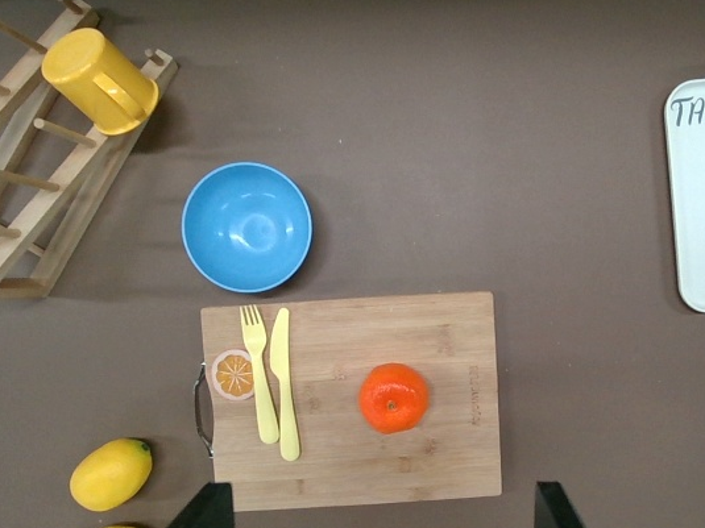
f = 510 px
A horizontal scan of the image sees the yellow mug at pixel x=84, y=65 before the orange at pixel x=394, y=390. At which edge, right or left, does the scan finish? right
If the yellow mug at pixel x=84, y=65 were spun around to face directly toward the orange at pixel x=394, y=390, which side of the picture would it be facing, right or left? right
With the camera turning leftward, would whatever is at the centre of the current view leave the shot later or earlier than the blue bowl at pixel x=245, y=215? earlier
